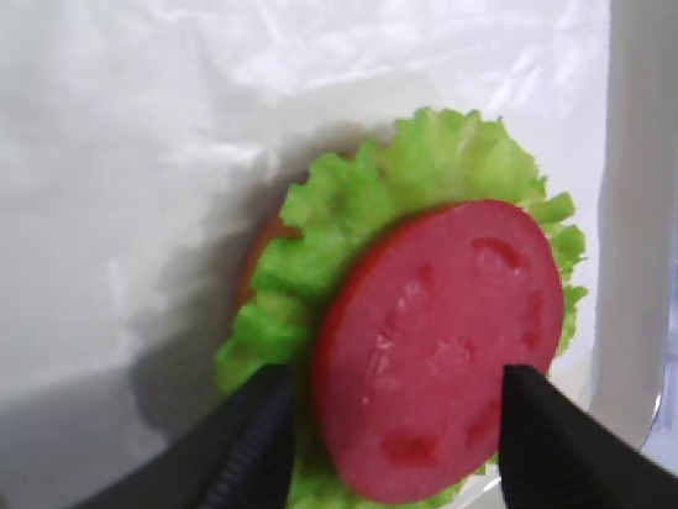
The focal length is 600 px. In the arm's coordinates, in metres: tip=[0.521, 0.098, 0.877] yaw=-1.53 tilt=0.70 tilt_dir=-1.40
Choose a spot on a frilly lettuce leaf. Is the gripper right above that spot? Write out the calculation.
Frilly lettuce leaf: at (335, 210)
Where the gripper would land: (344, 374)
Offset right in the picture ≈ 0.003 m
Offset up in the picture ≈ 0.036 m
Picture right, in the arm's axes = (cos(yaw), sin(yaw)) = (cos(-1.53), sin(-1.53)) = (0.041, -0.999)
Picture up, in the arm's axes = (-sin(yaw), cos(yaw)) = (0.999, 0.041)
Move = offset right × picture right + offset up × picture up = 0.003 × (0.041, -0.999) + 0.036 × (0.999, 0.041) = (0.036, -0.002) m
Goal = tip + move = (0.521, 0.098) + (0.036, -0.002) = (0.557, 0.096) m
Distance to move = √(0.036² + (-0.002)²) = 0.036 m
Lined up (within 0.02 m)? 0.036 ≥ 0.02, so no
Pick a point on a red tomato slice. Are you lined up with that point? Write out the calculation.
Red tomato slice: at (432, 347)
Where the gripper would land: (344, 374)
Offset right in the picture ≈ 0.026 m
Offset up in the picture ≈ -0.001 m
Picture right, in the arm's axes = (cos(yaw), sin(yaw)) = (cos(-1.53), sin(-1.53)) = (0.041, -0.999)
Picture up, in the arm's axes = (-sin(yaw), cos(yaw)) = (0.999, 0.041)
Move = offset right × picture right + offset up × picture up = 0.026 × (0.041, -0.999) + (-0.001) × (0.999, 0.041) = (0.000, -0.026) m
Goal = tip + move = (0.521, 0.098) + (0.000, -0.026) = (0.521, 0.072) m
Distance to move = √(0.000² + (-0.026)²) = 0.026 m
Lined up (within 0.02 m)? 0.026 ≥ 0.02, so no
